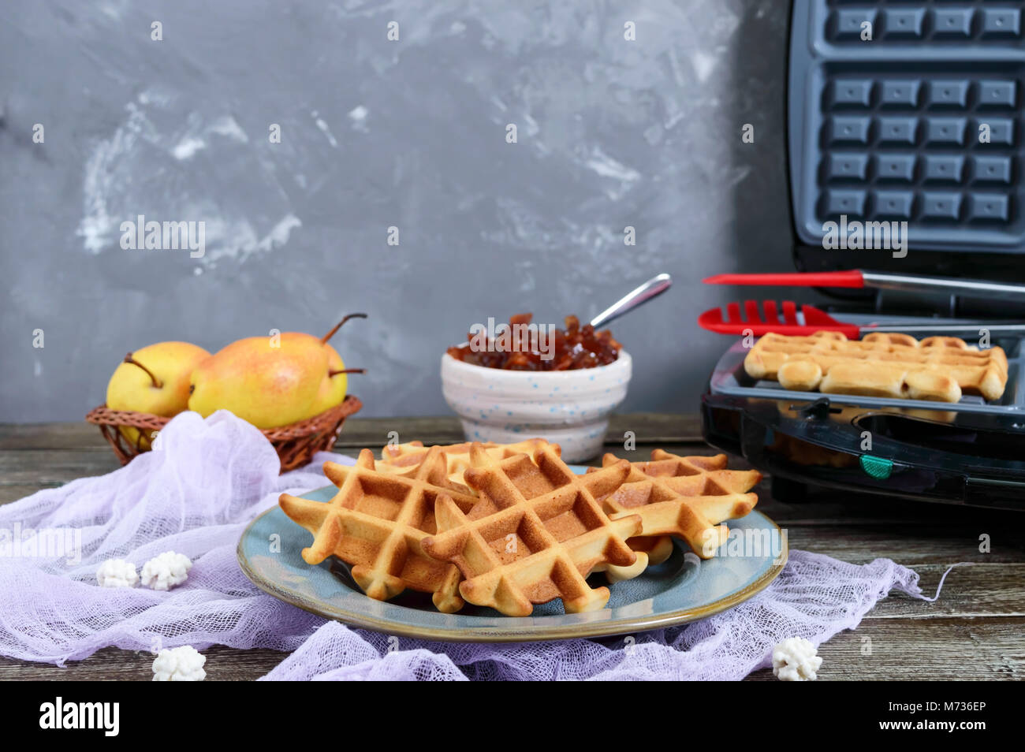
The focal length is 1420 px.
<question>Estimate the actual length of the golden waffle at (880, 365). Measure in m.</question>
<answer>0.150 m</answer>
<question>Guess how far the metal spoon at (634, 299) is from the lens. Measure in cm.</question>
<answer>98.8 cm</answer>
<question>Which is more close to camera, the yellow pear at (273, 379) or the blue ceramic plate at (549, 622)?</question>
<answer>the blue ceramic plate</answer>
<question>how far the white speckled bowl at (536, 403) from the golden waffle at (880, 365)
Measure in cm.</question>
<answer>21.7 cm</answer>
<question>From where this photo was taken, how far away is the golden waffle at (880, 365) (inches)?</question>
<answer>31.5 in</answer>
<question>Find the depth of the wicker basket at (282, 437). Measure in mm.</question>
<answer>865 mm</answer>
